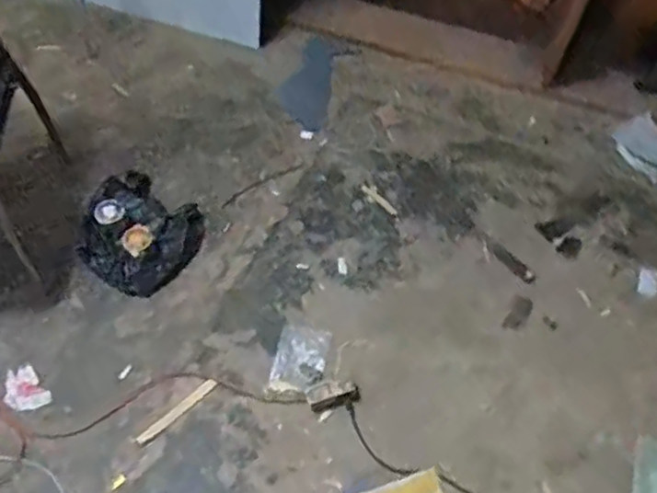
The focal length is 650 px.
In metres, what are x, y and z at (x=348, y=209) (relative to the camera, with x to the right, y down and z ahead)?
(0.054, -0.102, 1.782)

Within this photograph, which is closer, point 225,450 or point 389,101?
point 225,450

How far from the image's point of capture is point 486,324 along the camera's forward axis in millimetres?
1618

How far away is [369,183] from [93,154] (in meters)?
0.855

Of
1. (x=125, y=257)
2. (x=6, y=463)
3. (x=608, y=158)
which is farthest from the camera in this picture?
(x=608, y=158)

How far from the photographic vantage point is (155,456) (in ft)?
4.724

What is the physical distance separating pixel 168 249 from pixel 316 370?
0.502 m

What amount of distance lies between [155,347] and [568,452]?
0.993m

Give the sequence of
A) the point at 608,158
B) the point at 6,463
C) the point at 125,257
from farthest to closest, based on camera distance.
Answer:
1. the point at 608,158
2. the point at 125,257
3. the point at 6,463

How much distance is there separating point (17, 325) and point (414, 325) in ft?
3.156

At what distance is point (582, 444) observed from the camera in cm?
148.1

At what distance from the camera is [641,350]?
5.262ft

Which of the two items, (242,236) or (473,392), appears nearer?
(473,392)

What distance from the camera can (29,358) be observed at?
5.090ft

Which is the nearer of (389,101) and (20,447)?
(20,447)

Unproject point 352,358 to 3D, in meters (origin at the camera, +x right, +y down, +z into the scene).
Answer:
(0.058, 0.265, 1.543)

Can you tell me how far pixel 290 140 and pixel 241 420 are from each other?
832mm

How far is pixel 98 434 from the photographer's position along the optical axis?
4.896 feet

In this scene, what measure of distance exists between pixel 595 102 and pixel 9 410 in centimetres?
185.0

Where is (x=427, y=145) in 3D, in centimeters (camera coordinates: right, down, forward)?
(28.3, -28.8, 186.4)

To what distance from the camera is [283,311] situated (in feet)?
5.296

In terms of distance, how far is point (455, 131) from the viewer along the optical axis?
191.4cm

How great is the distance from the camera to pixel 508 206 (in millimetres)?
1819
